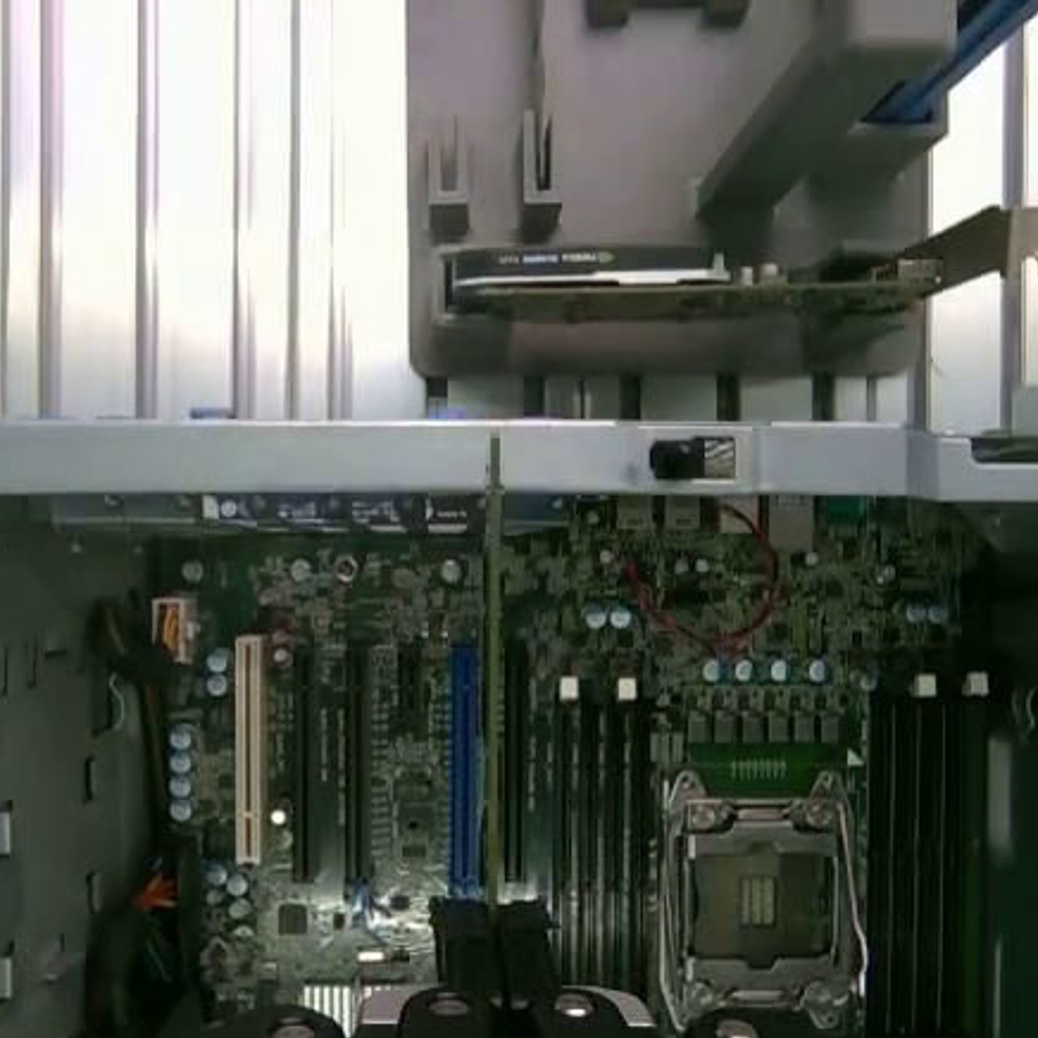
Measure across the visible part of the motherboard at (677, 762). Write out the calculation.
Real size: about 30.9 cm
Edge pixels: (167, 747), (964, 771)
Size in pixels = sqrt((964 - 167)^2 + (771 - 747)^2) = 797 px
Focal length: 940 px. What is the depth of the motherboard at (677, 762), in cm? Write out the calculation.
Distance from the camera = focal length * real size / size in pixels = 940 * 30.9 / 797 = 36.4 cm
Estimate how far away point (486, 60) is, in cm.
37.4
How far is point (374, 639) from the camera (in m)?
0.36
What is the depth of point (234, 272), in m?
0.38
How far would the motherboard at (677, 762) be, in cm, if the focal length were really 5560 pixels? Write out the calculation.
Distance from the camera = focal length * real size / size in pixels = 5560 * 30.9 / 797 = 215.6 cm
